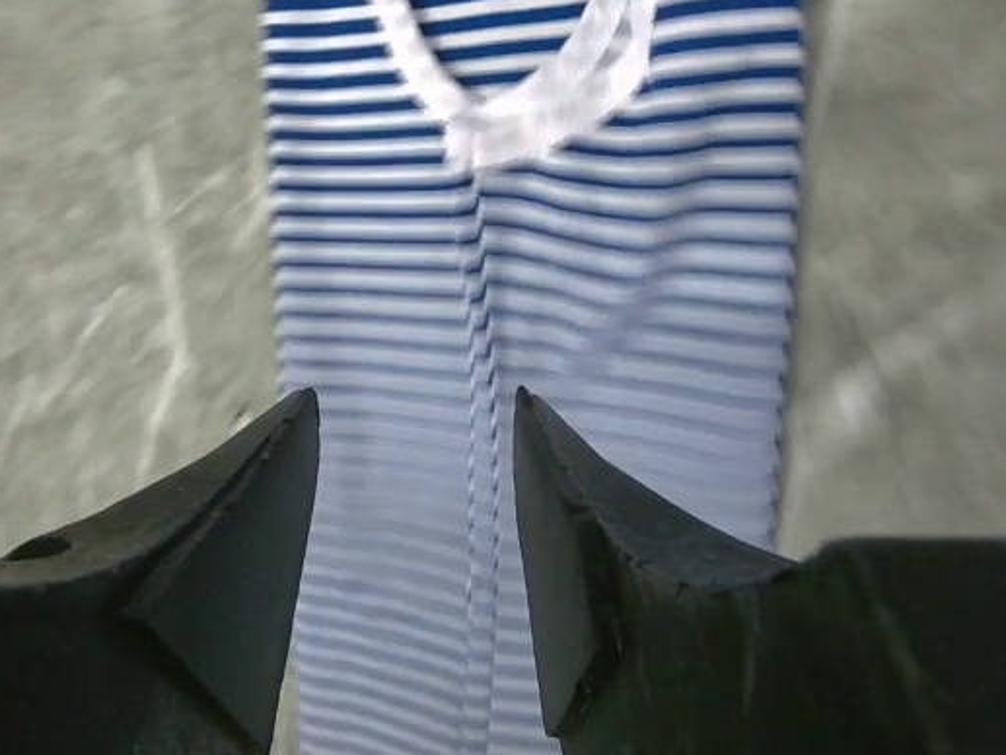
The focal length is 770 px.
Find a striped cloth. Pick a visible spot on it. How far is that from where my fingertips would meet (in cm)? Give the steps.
Where the fingertips would meet: at (412, 410), depth ≈ 14.9 cm
Striped cloth: at (534, 86), depth ≈ 25.1 cm
Ahead = object depth − fingertip depth = 25.1 − 14.9 = 10.2 cm
Right of the fingertips ≈ 3.6 cm
Down from the fingertips ≈ -9.4 cm
Distance = √(ahead² + right² + down²) = √(10.2² + 3.6² + (-9.4)²) = 14.3 cm
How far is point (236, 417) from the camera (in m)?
0.332
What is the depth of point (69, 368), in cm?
37.6
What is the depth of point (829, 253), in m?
0.222
